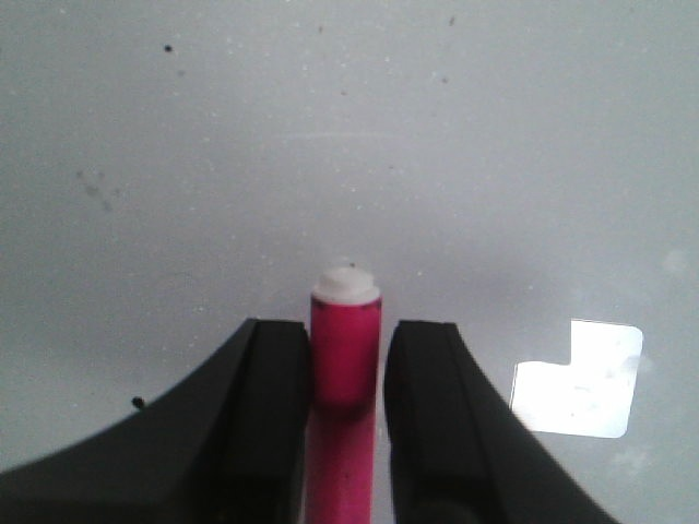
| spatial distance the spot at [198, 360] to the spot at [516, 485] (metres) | 0.09 |
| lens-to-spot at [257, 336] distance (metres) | 0.11 |
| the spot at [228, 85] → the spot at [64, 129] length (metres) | 0.04 |
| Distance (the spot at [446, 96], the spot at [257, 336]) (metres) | 0.07 |
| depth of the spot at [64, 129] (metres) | 0.13 |
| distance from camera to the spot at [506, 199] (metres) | 0.13 |
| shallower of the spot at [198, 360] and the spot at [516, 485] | spot at [516, 485] |
